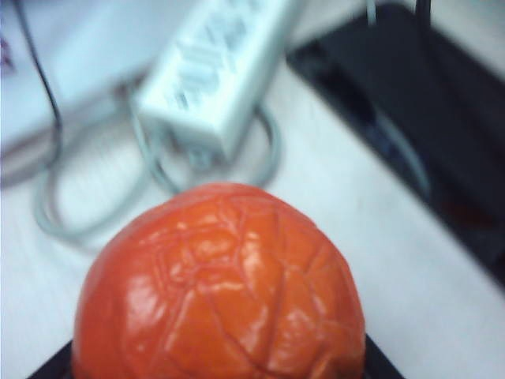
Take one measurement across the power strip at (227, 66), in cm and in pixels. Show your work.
True span ≈ 6.5 cm
Edge pixels: (172, 41), (265, 84)
Apparent span = √((265 − 172)² + (84 − 41)²) = 102 px
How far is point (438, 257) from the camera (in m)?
0.201
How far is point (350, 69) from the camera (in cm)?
25.1
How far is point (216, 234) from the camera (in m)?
0.077
